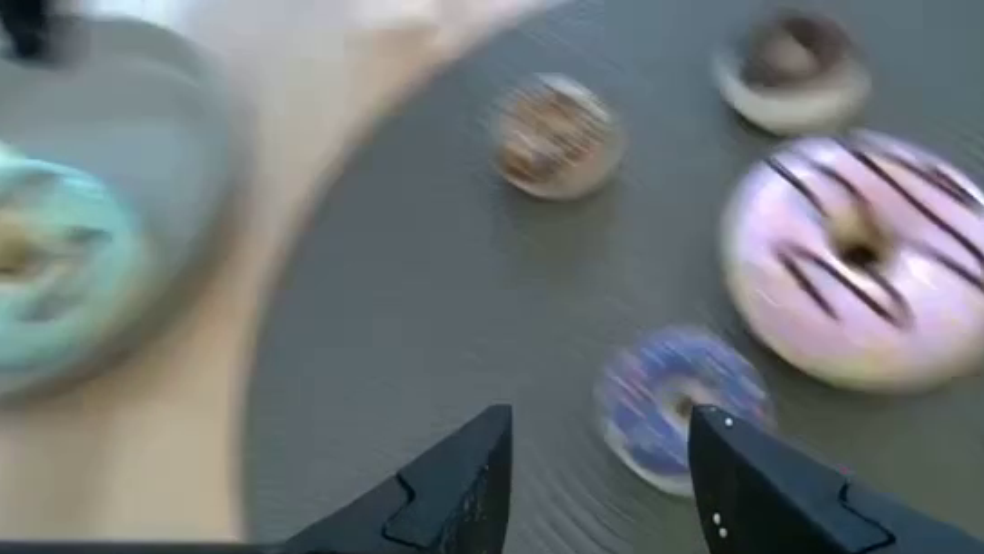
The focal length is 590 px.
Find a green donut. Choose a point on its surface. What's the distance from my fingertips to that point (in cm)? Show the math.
Where the fingertips would meet: pixel (606, 434), depth ≈ 11.0 cm
Green donut: pixel (62, 261), depth ≈ 21.5 cm
Ahead = object depth − fingertip depth = 21.5 − 11.0 = 10.5 cm
Right of the fingertips ≈ -19.1 cm
Down from the fingertips ≈ -4.5 cm
Straight-line distance = √(ahead² + right² + down²) = √(10.5² + (-19.1)² + (-4.5)²) = 22.3 cm
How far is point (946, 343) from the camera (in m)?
0.158
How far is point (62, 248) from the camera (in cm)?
21.6
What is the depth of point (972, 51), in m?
0.223
